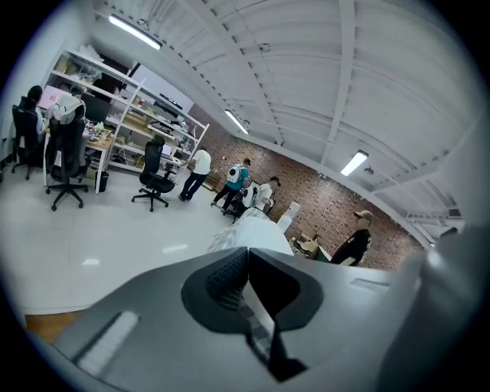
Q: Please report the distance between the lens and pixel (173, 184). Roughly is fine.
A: 1.6m
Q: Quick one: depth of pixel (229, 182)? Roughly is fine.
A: 2.6m
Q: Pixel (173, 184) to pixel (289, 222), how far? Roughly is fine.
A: 2.5m
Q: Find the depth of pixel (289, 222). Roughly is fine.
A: 2.6m
